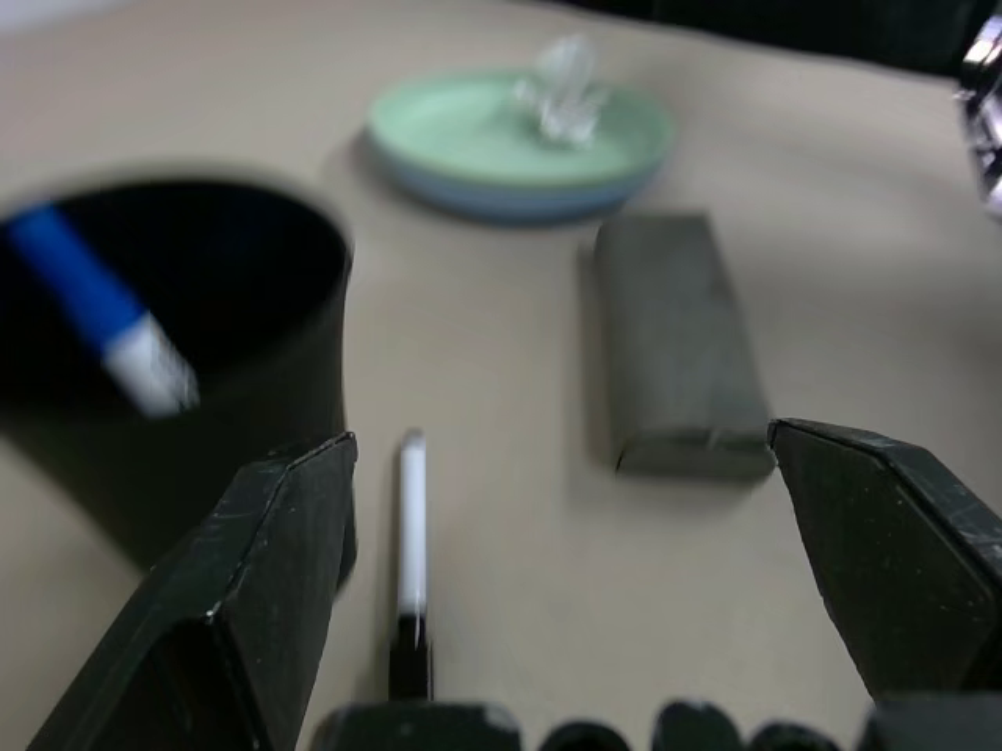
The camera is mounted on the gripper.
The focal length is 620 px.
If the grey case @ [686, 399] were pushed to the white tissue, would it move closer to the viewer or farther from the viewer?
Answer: farther
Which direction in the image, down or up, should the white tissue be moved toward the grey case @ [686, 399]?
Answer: down
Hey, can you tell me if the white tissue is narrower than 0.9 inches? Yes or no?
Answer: no
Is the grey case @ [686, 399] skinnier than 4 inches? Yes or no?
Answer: yes
